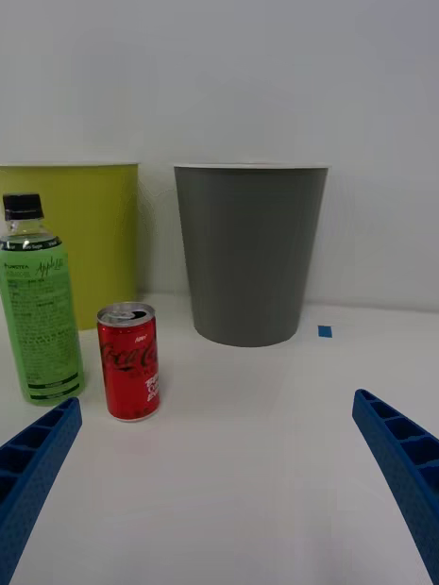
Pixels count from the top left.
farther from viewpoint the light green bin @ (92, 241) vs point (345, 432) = The light green bin @ (92, 241)
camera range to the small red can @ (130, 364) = 0.33 m
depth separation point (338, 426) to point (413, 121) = 0.17 m
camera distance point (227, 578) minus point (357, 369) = -0.22 m
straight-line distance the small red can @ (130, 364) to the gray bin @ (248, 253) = 0.19 m
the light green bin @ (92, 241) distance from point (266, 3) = 0.40 m
